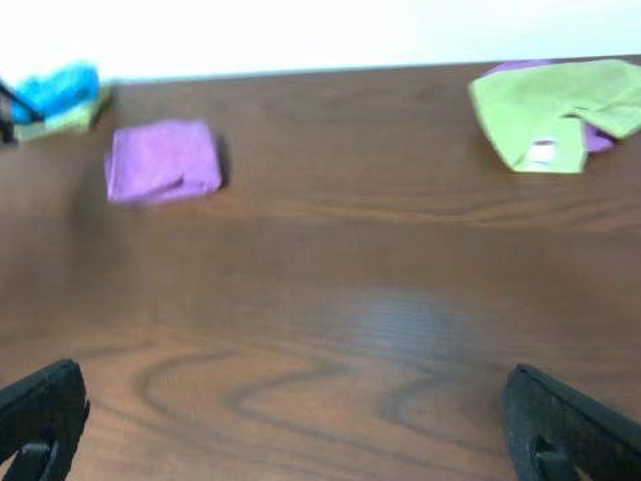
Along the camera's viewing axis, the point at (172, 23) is 0.760 m out.
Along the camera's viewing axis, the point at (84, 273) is 0.510 m out.
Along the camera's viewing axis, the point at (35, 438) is 0.074 m out.
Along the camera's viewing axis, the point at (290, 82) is 0.728 m out.
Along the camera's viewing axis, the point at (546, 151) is 0.508 m out.
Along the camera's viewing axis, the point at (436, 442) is 0.350 m out.
